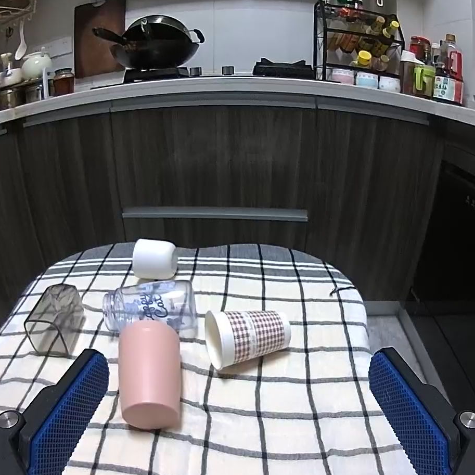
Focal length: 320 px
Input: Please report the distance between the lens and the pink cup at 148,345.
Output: It's about 328 millimetres away.
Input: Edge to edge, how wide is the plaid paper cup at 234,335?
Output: It's about 58 millimetres across.
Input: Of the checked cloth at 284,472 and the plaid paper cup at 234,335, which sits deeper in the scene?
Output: I'd go with the plaid paper cup.
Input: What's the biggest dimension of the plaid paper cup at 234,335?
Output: I make the plaid paper cup at 234,335 about 110 millimetres.
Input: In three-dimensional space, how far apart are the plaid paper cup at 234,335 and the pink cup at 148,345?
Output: I'd say 97 millimetres.
